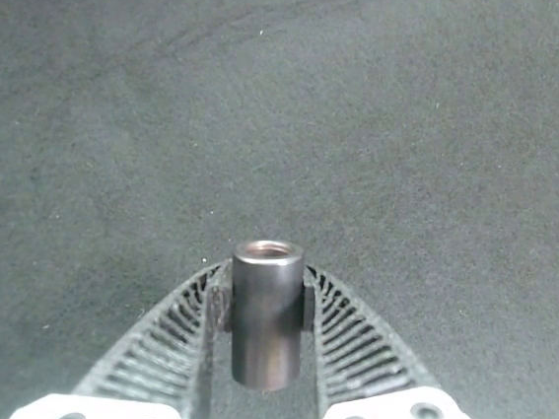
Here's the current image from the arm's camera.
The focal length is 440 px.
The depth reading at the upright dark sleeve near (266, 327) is 11.8 centimeters.
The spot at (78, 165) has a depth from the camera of 18.3 centimeters.
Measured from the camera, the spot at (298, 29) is 23.1 centimeters away.
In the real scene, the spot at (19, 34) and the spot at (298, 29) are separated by 13.0 centimeters, point to point.
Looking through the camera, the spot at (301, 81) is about 21.8 centimeters away.
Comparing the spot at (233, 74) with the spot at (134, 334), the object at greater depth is the spot at (233, 74).
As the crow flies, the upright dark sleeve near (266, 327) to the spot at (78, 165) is 11.2 centimeters.
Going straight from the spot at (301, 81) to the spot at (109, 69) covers 8.8 centimeters.
